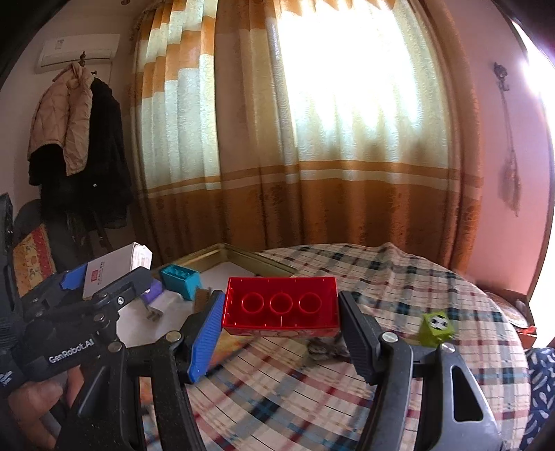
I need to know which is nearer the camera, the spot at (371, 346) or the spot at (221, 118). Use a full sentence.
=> When the spot at (371, 346) and the spot at (221, 118) are compared by distance to the camera, the closer is the spot at (371, 346).
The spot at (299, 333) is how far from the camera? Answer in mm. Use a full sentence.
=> From where the picture was taken, the spot at (299, 333) is about 106 mm away.
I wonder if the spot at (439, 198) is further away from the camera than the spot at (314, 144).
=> No.
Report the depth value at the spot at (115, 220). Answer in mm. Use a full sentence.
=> The distance between the lens and the spot at (115, 220) is 1047 mm.
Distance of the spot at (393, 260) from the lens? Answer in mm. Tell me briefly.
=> The depth of the spot at (393, 260) is 369 mm.
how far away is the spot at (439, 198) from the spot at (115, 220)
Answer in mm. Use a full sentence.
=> Measured in 3D, the distance from the spot at (115, 220) to the spot at (439, 198) is 1611 mm.
